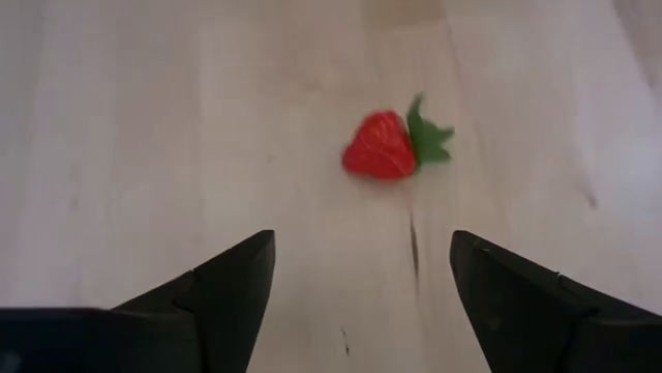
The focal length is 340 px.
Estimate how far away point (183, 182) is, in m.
0.16
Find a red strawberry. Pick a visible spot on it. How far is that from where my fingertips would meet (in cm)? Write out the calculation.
Where the fingertips would meet: pixel (365, 249), depth ≈ 11.0 cm
Red strawberry: pixel (378, 156), depth ≈ 14.0 cm
Ahead = object depth - fingertip depth = 14.0 - 11.0 = 3.0 cm
Right of the fingertips ≈ 0.8 cm
Down from the fingertips ≈ -3.3 cm
Straight-line distance = √(ahead² + right² + down²) = √(3.0² + 0.8² + (-3.3)²) = 4.5 cm
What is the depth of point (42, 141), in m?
0.17
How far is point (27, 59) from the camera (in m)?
0.19
